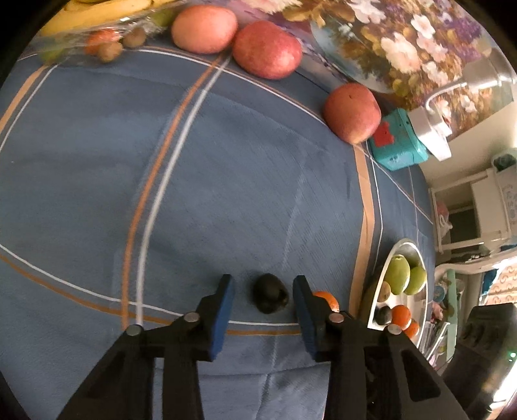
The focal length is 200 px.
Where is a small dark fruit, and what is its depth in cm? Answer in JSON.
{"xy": [270, 293], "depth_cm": 11.9}
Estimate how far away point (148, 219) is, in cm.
10.7
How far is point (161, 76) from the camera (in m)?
0.12
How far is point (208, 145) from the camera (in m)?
0.13
